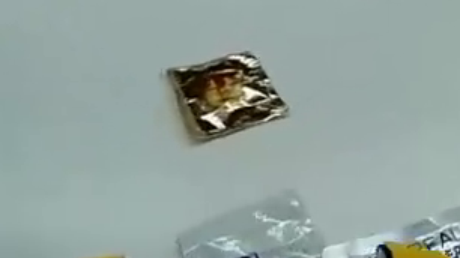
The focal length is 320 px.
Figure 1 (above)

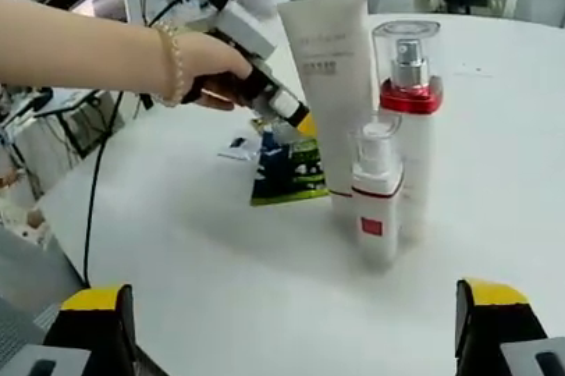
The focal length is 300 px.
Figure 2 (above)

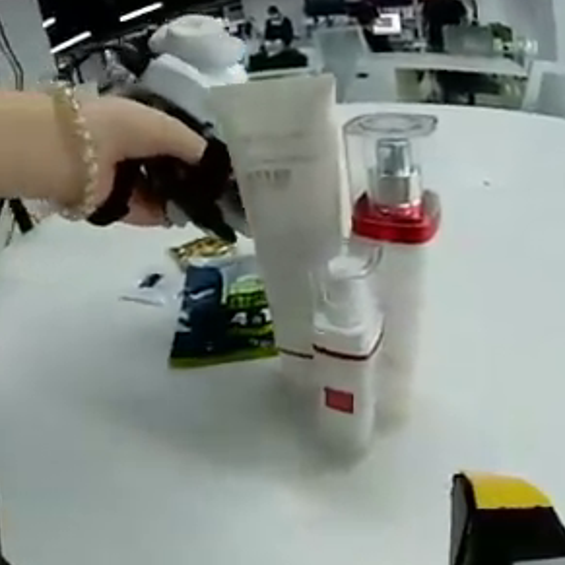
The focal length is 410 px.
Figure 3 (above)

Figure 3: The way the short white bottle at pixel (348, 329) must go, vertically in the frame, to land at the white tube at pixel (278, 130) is up.
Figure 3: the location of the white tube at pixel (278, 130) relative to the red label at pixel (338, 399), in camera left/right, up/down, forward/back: 29 millimetres to the left, 123 millimetres up and 10 millimetres back
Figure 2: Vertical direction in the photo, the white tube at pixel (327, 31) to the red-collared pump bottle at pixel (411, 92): down.
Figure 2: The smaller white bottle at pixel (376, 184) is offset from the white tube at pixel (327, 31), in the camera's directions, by 26 millimetres to the right, 95 millimetres down and 10 millimetres back.
